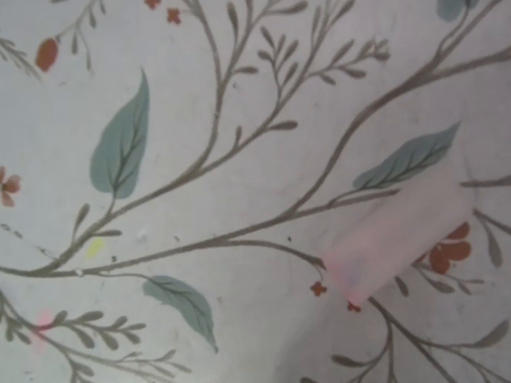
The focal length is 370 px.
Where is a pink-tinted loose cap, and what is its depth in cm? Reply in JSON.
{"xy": [393, 244], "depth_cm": 9.8}
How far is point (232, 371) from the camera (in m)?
0.11
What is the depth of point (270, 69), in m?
0.10
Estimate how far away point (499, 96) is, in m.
0.09
